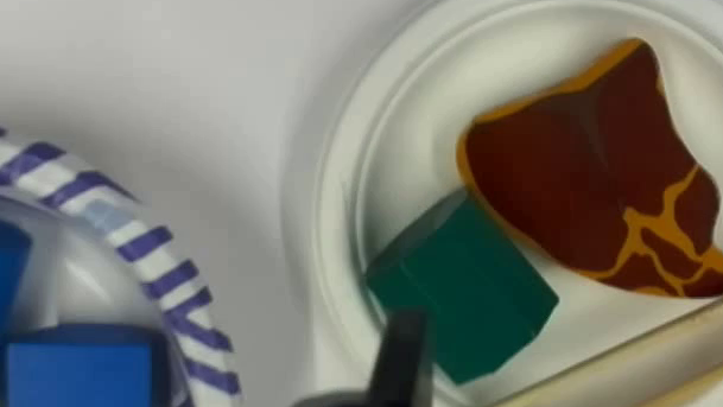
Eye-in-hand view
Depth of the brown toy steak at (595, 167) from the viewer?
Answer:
249 millimetres.
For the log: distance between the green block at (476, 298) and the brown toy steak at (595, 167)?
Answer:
52 millimetres.
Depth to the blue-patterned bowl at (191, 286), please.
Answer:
234 millimetres.
